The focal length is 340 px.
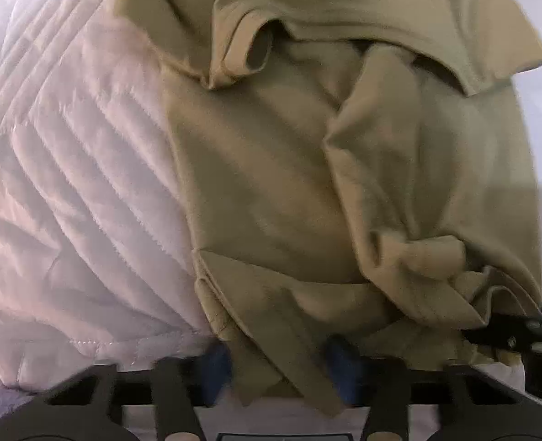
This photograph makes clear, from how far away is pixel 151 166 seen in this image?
0.15 metres

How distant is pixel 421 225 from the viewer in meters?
0.15

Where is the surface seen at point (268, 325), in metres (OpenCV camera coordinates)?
(-0.001, 0.040, 0.128)

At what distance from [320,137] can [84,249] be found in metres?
0.12

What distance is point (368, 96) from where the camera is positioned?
0.465 feet

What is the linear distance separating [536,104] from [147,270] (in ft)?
0.89

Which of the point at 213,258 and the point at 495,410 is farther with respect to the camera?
the point at 213,258

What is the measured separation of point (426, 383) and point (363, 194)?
75mm

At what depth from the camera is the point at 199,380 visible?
3.20 inches

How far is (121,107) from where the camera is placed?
0.15 m

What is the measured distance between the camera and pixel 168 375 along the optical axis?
8.2cm

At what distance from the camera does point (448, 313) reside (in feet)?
0.41

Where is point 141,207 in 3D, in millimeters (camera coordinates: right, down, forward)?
(-58, -7, 147)

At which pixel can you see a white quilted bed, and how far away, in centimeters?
(61, 180), 14.4 centimeters

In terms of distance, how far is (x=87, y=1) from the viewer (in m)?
0.16

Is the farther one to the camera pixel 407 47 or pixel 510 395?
pixel 407 47

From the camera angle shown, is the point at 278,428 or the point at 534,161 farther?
the point at 534,161

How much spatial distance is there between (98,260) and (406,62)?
0.18 m

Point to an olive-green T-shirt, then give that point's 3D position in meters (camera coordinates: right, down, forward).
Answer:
(289, 180), at (0.008, -0.017, 0.147)
